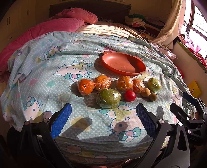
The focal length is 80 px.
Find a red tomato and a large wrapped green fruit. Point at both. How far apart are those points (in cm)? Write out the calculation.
Red tomato: pixel (130, 95), depth: about 18.4 cm
Large wrapped green fruit: pixel (108, 98), depth: about 15.5 cm
Gap across the image: about 5.4 cm
Depth gap = 18.4 - 15.5 = 2.9 cm
Distance = sqrt(gap across the image^2 + depth gap^2) = sqrt(5.4^2 + 2.9^2) = 6.1 cm
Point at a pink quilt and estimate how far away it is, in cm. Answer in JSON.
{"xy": [54, 27], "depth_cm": 35.0}
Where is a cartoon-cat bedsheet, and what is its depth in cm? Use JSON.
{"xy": [54, 82], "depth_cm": 18.5}
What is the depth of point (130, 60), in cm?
30.3
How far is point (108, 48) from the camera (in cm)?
33.9
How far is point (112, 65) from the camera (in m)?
0.270
